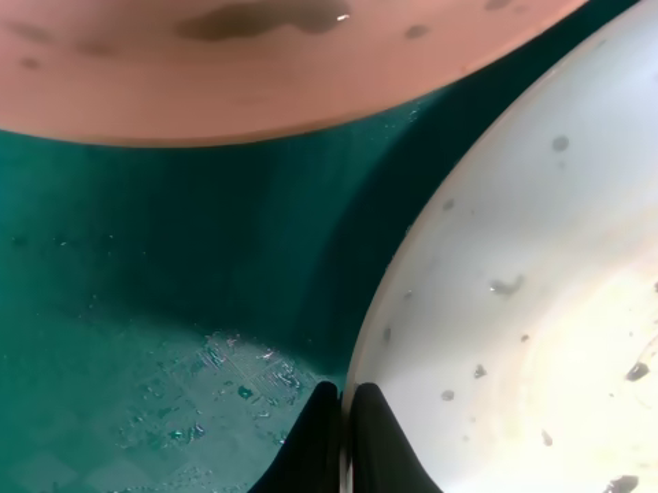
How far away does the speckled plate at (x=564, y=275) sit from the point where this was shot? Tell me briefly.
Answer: About 9.5 cm from the camera.
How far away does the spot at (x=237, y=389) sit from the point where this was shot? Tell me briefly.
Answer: About 10.4 cm from the camera.
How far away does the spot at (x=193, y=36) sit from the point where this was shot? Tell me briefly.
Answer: About 7.3 cm from the camera.
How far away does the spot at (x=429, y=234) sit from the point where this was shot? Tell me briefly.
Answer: About 9.2 cm from the camera.
